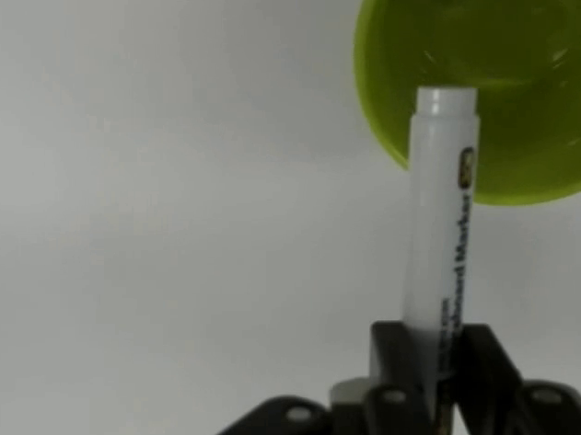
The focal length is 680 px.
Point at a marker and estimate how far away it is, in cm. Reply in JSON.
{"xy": [443, 133], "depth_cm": 14.7}
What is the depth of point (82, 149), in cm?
32.5
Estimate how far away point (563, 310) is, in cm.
32.9
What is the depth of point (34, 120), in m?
0.320
